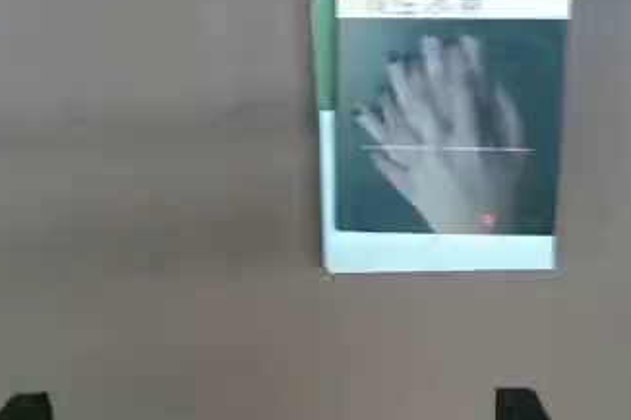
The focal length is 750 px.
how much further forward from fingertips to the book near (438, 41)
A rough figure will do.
I'd say 40 cm.
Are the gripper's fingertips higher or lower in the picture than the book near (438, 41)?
In the picture, the gripper's fingertips appear lower than the book near (438, 41).
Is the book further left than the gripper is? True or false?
false
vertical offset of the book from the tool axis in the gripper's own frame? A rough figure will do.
Target offset 7 cm up.
